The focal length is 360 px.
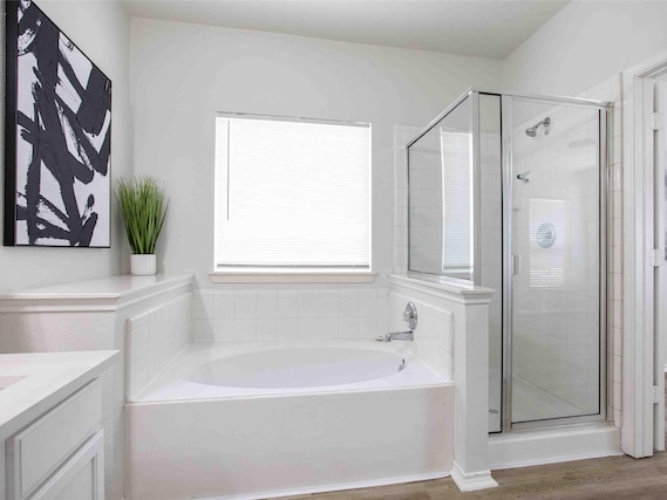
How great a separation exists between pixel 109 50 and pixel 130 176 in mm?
739

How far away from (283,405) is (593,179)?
2.06m

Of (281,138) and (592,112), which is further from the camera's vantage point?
(281,138)

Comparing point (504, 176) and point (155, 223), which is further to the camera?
point (155, 223)

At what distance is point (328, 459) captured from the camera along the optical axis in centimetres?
164

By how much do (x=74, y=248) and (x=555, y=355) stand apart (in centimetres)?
272

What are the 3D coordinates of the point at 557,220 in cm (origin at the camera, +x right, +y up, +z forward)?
(133, 17, 211)

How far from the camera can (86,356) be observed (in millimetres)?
946

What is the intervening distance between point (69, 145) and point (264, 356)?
156 cm

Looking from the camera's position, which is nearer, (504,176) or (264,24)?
(504,176)

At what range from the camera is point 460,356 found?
1726 mm

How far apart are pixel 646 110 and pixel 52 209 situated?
290 centimetres

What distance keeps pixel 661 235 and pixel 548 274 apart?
56 centimetres

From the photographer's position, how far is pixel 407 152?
9.02ft

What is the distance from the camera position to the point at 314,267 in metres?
2.69

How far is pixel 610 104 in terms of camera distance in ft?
6.44

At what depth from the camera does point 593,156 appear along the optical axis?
202 cm

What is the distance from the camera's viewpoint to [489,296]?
66.2 inches

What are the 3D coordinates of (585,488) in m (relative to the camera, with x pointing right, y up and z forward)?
(1.13, -1.07, 1.59)

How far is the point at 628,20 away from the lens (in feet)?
6.08

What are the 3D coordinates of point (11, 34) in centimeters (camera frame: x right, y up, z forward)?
(-121, 81, 141)
